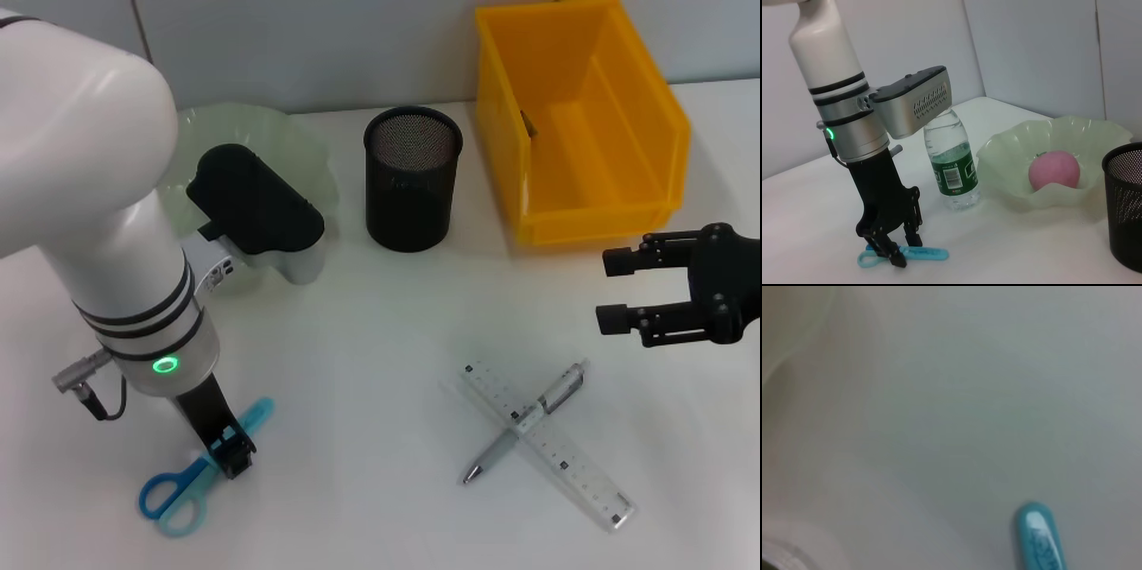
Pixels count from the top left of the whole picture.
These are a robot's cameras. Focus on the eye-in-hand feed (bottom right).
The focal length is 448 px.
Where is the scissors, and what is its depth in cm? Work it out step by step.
Position in the image: (1043, 552)
Endpoints: (1021, 556), (1061, 546)
Apparent size = sqrt((1061 - 1021)^2 + (556 - 546)^2) = 41 px
Real size: about 1.6 cm
Depth = focal length * real size / apparent size = 448 * 1.6 / 41 = 17.5 cm
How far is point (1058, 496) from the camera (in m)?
0.19
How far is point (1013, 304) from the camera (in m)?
0.19
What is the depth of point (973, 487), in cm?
18.8
